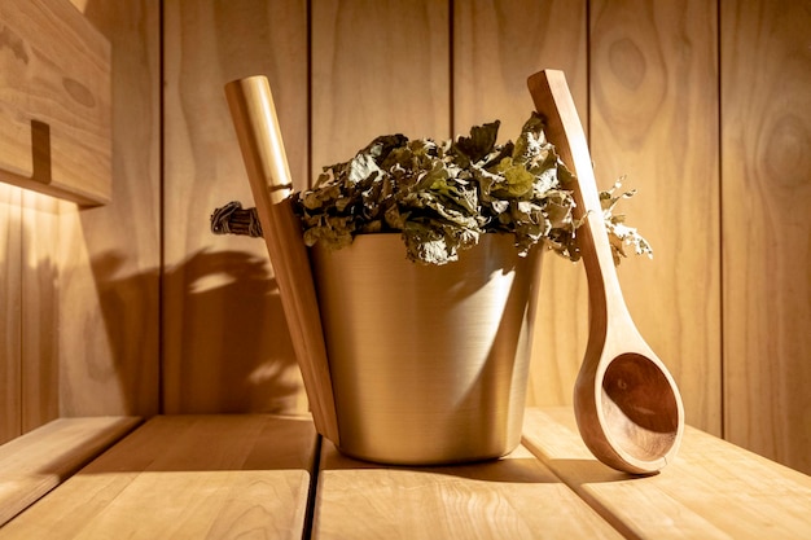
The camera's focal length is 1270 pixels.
Q1. Please tell me how long the long wooden handle at x=283, y=238 is. [meters]
A1. 0.37

Q2. Looking at the long wooden handle at x=283, y=238, how wide is it, in meters?
A2. 0.04

Q3. For the log: distance between the metallic bucket body at x=428, y=348 and the long wooden handle at x=283, y=238, in meters?
A3. 0.18

Q4. Width across the metallic bucket body, please. [meters]
A4. 0.23

Q5. Quick one: depth of the long wooden handle at x=283, y=238, in meters?
A5. 1.26

